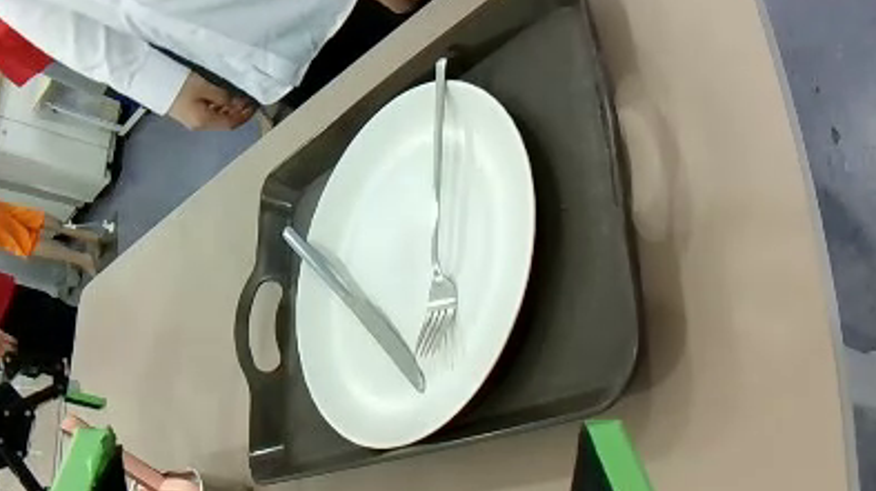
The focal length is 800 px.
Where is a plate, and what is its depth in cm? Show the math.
Location: (416, 272)
Edges: (361, 446), (470, 84)
Apparent size = sqrt((470 - 361)^2 + (446 - 84)^2) = 378 px
True size: about 25.5 cm
Distance from the camera = focal length * true size / apparent size = 800 * 25.5 / 378 = 54.0 cm
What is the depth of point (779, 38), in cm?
121.4
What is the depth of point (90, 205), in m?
4.872
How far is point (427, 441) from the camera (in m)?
0.497
